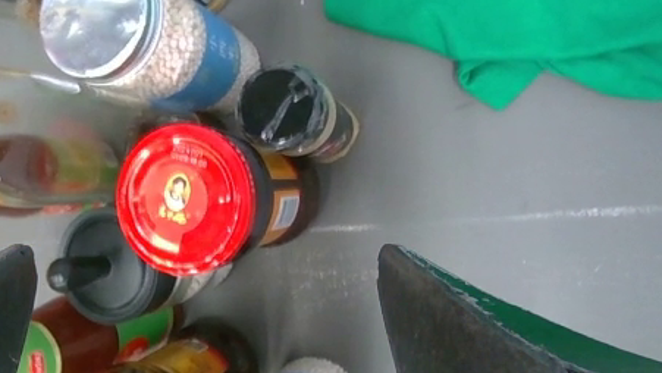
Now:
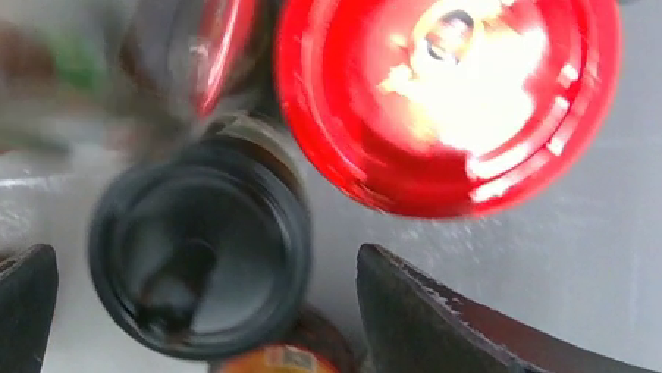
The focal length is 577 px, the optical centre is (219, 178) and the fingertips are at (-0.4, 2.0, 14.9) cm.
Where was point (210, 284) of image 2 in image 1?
[104, 278]
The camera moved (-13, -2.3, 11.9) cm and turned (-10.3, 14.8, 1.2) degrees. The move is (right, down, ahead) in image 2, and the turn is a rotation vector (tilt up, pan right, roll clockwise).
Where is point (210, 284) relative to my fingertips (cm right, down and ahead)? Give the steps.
Same point in image 1: (104, 278)
Lens distortion: small
With the camera's turn undone = (104, 278) rotated by (10.3, -14.8, -1.2) degrees = (-59, 181)
Disparity in x = -59 − 210 = -269 px
Pixels from centre = -59 − 219 = -278 px
Depth = (focal length × move right − pixels from centre × move ahead) / disparity = (577 × (-13) − (-278) × 11.9) / (-269) = (-7501 − (-3308.2)) / (-269) = -4192.8 / (-269) = 15.6 cm
Right of the camera = (x − centre x) × depth / focal length = (210 − 219) × 15.6 / 577 = -0.2 cm
Down from the camera = (y − centre y) × depth / focal length = (284 − 178) × 15.6 / 577 = 2.9 cm
From the fingertips = (right, down, depth) − fingertips = (-0.2, 2.9, 15.6) − (-0.4, 2.0, 14.9) = (0.2, 0.9, 0.7) cm
Would the fingertips close on that exact spot? maybe
